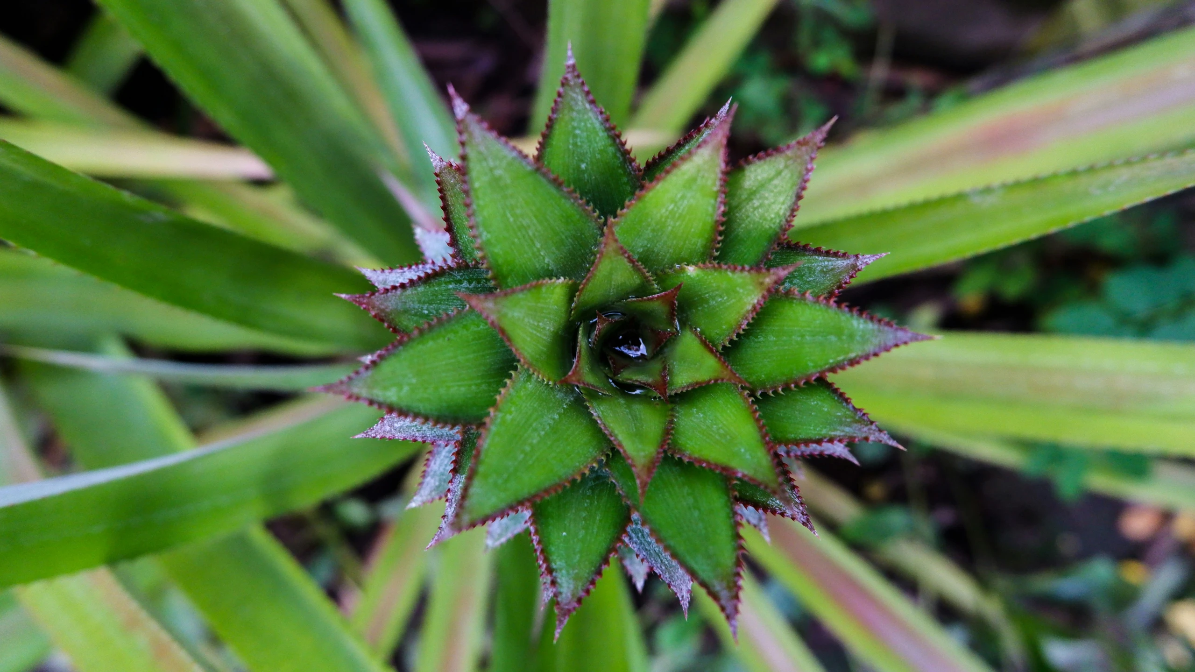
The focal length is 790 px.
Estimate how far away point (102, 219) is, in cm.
19.9
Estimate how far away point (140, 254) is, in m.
0.21
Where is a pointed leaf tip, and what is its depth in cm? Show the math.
Location: (809, 341)
Edge pixels: (723, 353), (929, 336)
Size in the image = sqrt((929 - 723)^2 + (353 - 336)^2) = 207 px
Physical size ≈ 4.2 cm
Distance from the camera = focal length * physical size / size in the image = 790 * 4.2 / 207 = 16.0 cm
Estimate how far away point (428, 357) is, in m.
0.16
